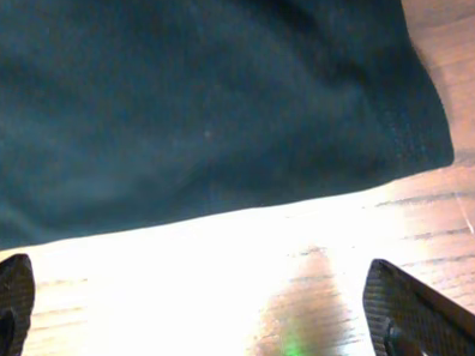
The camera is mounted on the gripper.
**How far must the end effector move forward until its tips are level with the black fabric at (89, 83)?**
That'd be 0.085 meters.

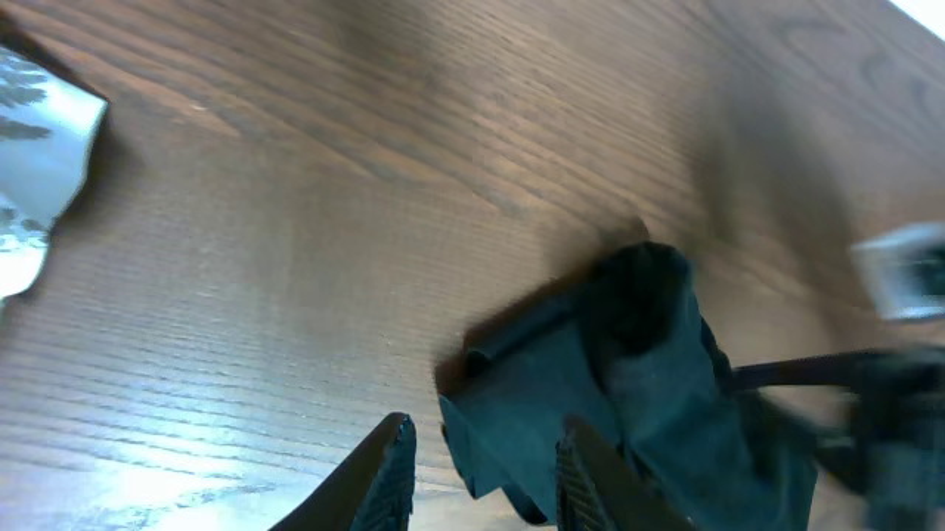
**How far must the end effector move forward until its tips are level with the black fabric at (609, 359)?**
That'd be 0.161 meters.

